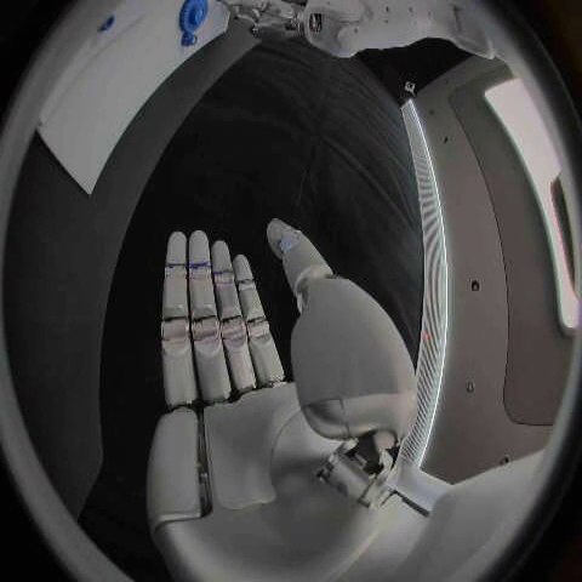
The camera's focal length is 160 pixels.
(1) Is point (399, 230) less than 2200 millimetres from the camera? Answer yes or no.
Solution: Yes
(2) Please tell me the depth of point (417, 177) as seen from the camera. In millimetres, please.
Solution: 1244 millimetres
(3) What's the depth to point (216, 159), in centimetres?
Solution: 54.9 centimetres
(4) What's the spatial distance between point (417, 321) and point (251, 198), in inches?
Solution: 47.8 inches
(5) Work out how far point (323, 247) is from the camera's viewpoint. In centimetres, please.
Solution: 69.8 centimetres
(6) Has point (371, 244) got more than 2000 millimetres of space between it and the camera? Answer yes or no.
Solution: No
